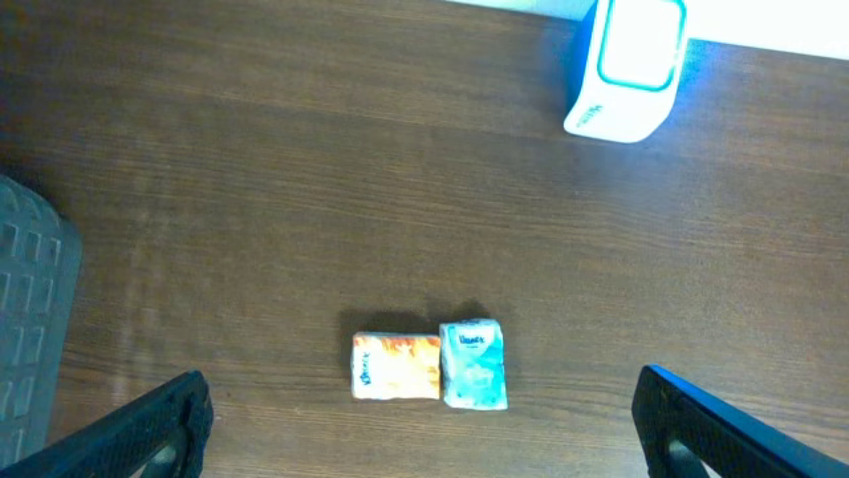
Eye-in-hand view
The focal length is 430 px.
How far must I push the gripper forward so the fingertips line up with the small teal packet @ column 472, row 339?
A: 22.4 cm B: 14.8 cm C: 34.1 cm
A
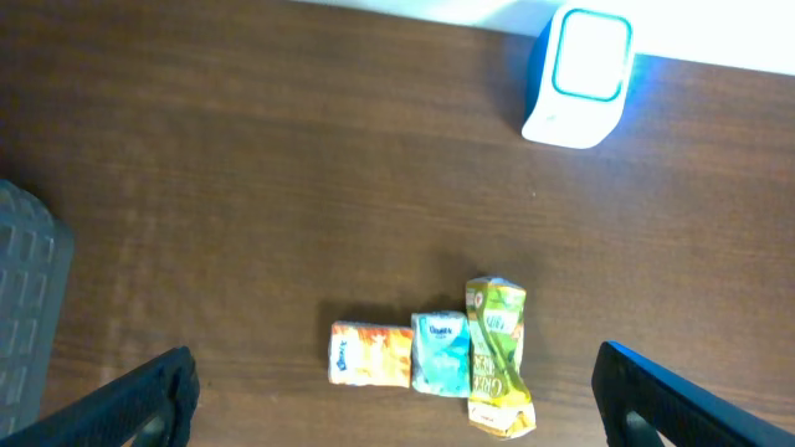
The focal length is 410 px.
How far must I push the gripper forward so the fingertips line up with the green packet @ column 501, row 402?
A: 9.7 cm B: 31.1 cm C: 17.4 cm D: 5.4 cm
C
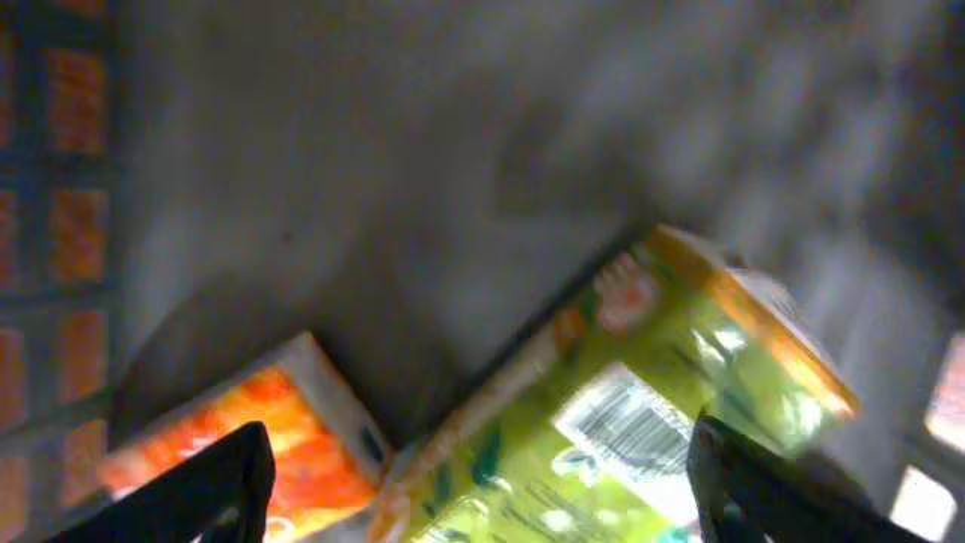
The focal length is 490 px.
How far must I push the gripper forward so the fingertips line up with the green packet @ column 551, row 465?
0.7 cm.
